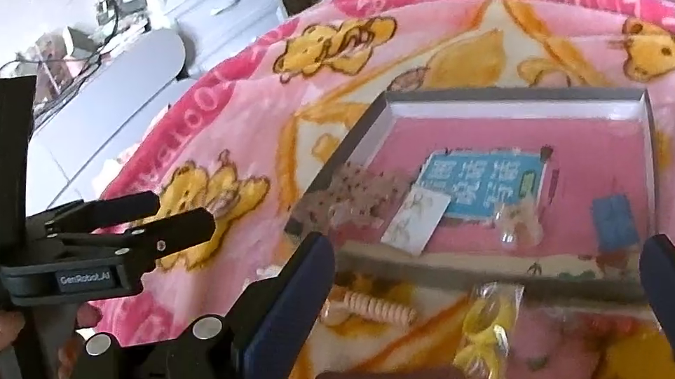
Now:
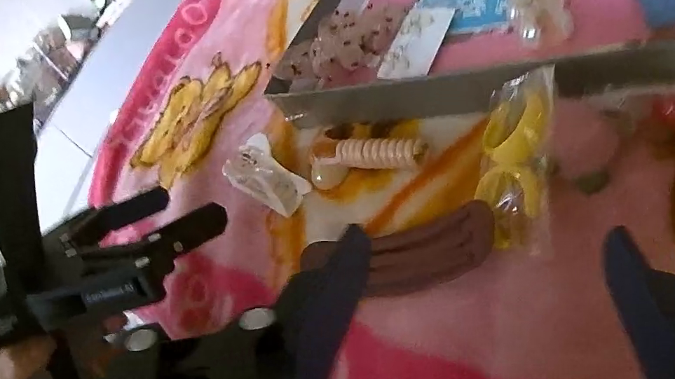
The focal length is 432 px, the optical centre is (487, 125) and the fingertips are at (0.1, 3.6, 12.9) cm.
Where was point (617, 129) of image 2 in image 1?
[561, 329]
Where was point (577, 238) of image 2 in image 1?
out of view
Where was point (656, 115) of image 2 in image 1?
[589, 326]
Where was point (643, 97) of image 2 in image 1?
[582, 313]
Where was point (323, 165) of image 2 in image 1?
[332, 307]
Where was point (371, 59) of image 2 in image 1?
[377, 222]
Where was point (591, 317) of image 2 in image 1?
out of view
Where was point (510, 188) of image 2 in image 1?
[480, 362]
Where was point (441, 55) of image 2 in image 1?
[435, 235]
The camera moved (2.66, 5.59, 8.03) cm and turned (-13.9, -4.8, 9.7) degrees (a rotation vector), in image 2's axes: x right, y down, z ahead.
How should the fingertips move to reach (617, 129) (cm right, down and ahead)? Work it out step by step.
In image 1: (561, 329)
Lens distortion: too large to triangulate
Depth by eye ≈ 18.5 cm
Right of the camera ≈ 5.8 cm
Down from the camera ≈ 0.2 cm
From the fingertips = (right, down, depth) − fingertips = (5.8, 0.2, 18.5) − (0.1, 3.6, 12.9) = (5.7, -3.4, 5.6) cm
Between the fingers? no
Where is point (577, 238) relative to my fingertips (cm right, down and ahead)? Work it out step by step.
In image 1: out of view, so can't triangulate
Depth by eye ≈ 18.2 cm
Right of the camera ≈ 4.0 cm
Down from the camera ≈ 5.0 cm
From the fingertips = (right, down, depth) − fingertips = (4.0, 5.0, 18.2) − (0.1, 3.6, 12.9) = (3.9, 1.4, 5.3) cm
Between the fingers? no
